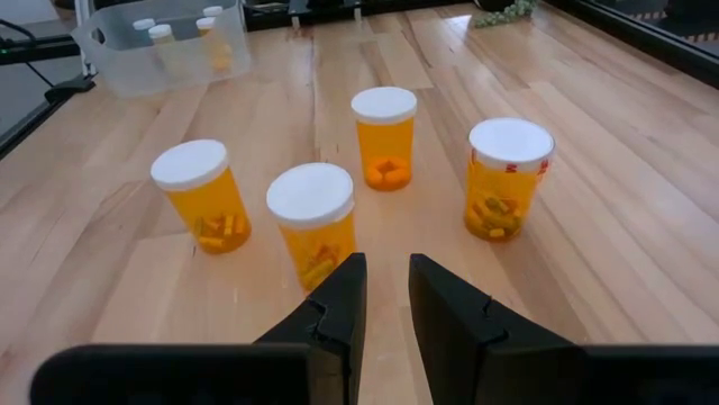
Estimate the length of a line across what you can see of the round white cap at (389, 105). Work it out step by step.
Actual size ≈ 4.3 cm
Edges: (352, 105), (416, 105)
Size in pixels = 416 - 352 = 64 px
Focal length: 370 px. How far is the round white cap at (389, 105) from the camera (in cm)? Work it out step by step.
Depth = focal length * actual size / size in pixels = 370 * 4.3 / 64 = 24.9 cm
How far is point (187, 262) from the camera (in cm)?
24.1
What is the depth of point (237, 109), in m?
0.416
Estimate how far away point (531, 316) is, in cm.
19.4
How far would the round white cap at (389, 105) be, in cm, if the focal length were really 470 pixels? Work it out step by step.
Depth = focal length * actual size / size in pixels = 470 * 4.3 / 64 = 31.6 cm
